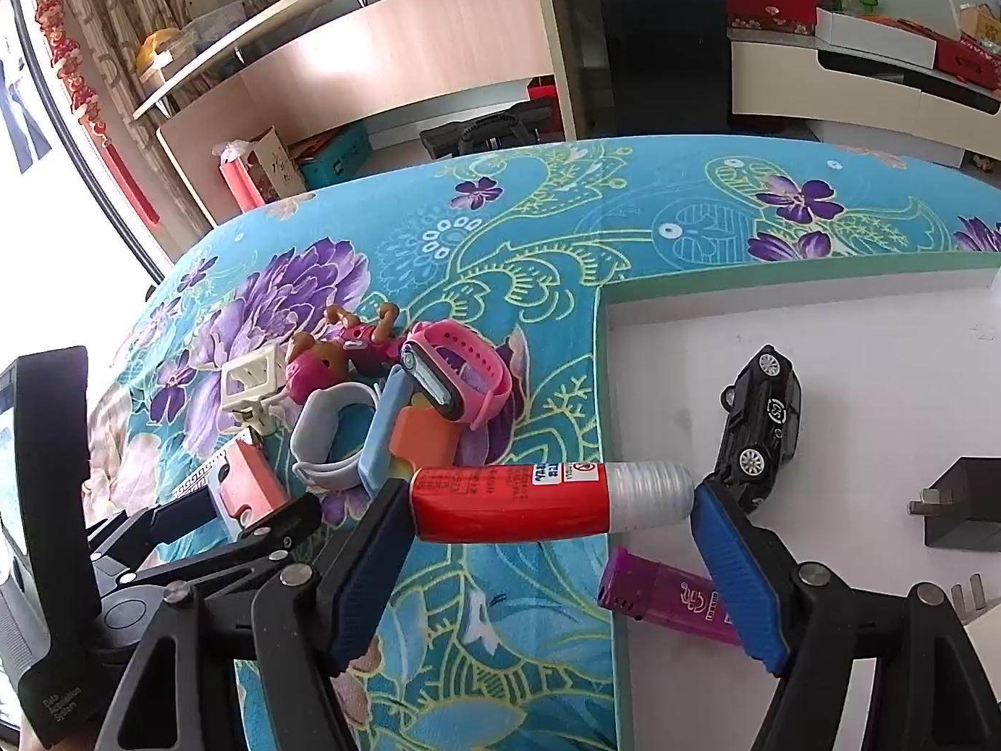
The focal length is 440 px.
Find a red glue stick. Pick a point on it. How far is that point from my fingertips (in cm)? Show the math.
Where the fingertips would meet: at (554, 491), depth ~ 12.9 cm
Red glue stick: at (546, 500), depth ~ 10.9 cm
Forward = object depth - fingertip depth = 10.9 - 12.9 = -2.0 cm
Right of the fingertips ~ -0.2 cm
Down from the fingertips ~ -0.3 cm
Total distance = sqrt(forward**2 + right**2 + down**2) = sqrt((-2.0)**2 + (-0.2)**2 + (-0.3)**2) = 2.0 cm
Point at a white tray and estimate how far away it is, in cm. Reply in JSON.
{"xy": [928, 369], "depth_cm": 17.4}
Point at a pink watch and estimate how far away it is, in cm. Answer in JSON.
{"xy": [457, 402], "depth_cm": 18.9}
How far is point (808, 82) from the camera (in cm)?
89.3
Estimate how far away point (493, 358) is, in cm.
22.8
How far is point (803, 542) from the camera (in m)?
0.146
